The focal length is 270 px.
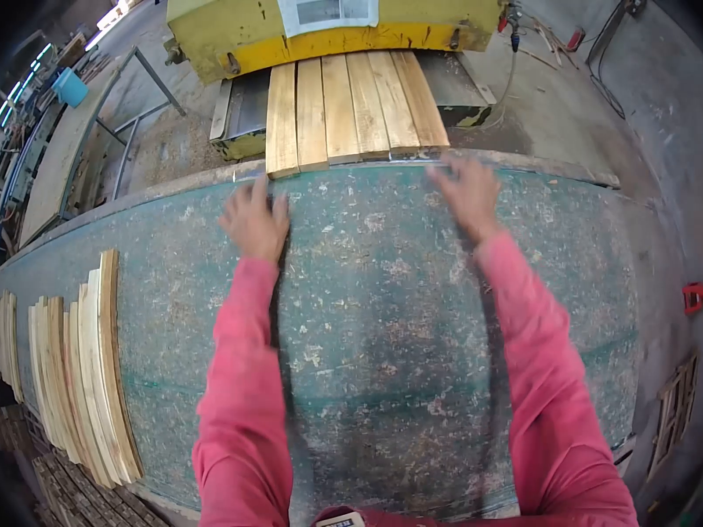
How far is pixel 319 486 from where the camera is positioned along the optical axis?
0.34 metres

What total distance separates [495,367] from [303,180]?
0.46 metres

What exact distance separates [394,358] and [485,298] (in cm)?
18.1

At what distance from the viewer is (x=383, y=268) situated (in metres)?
0.43

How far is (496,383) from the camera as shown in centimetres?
37.6

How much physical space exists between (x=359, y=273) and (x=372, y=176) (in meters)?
0.17

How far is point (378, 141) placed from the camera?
45.3cm

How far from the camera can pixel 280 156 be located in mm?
450

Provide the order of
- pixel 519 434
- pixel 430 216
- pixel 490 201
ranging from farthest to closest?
pixel 430 216 > pixel 490 201 > pixel 519 434

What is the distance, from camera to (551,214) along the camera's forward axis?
0.43 m

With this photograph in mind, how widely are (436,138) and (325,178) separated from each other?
0.22 meters

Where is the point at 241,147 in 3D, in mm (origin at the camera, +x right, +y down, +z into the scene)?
(-248, -262, 534)

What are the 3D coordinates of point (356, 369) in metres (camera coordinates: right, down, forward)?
(0.006, 0.161, 0.390)

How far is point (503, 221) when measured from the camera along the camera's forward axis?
43.1cm

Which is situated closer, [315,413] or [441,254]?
[315,413]

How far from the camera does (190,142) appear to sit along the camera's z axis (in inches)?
55.21

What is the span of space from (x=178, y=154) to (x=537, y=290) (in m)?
1.92

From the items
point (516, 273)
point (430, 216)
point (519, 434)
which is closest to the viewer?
point (519, 434)

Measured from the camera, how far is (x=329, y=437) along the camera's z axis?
14.32 inches

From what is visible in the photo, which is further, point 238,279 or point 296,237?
point 296,237

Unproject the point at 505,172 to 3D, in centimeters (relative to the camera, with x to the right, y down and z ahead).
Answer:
(30.2, -18.4, 45.2)

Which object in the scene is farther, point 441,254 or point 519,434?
point 441,254

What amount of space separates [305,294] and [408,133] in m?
0.34
